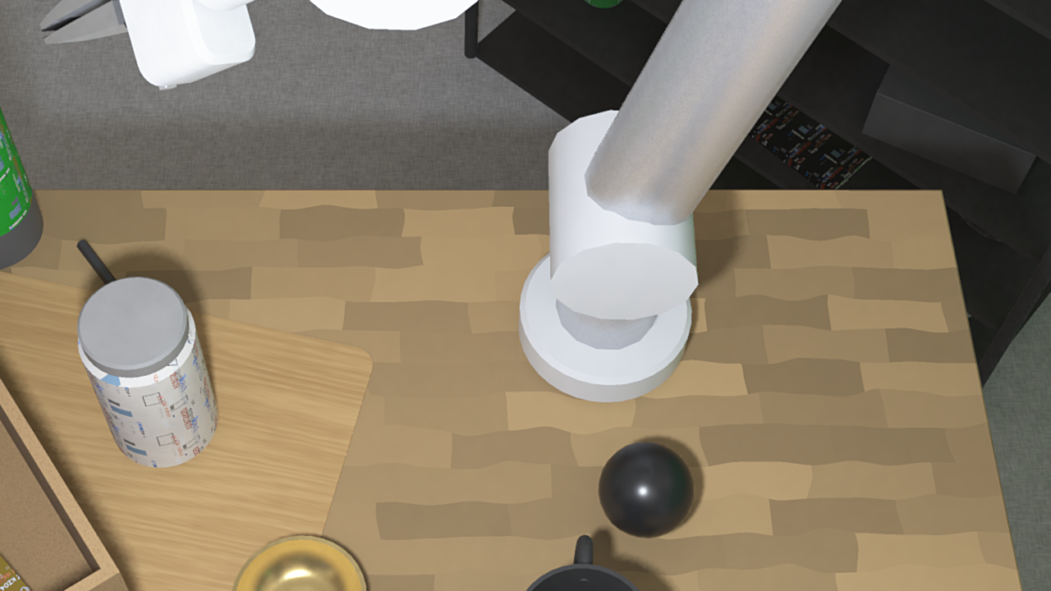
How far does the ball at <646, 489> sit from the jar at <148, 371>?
approx. 337 millimetres

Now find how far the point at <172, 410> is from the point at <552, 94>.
approx. 1242 millimetres

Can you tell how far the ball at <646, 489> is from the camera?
approx. 1066 millimetres

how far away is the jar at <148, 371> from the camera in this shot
approx. 1010 millimetres

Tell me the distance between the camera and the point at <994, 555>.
approx. 1120 millimetres

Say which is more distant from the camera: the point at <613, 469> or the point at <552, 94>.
the point at <552, 94>

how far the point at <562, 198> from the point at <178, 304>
approx. 260 millimetres

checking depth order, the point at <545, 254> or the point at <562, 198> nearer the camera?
the point at <562, 198>

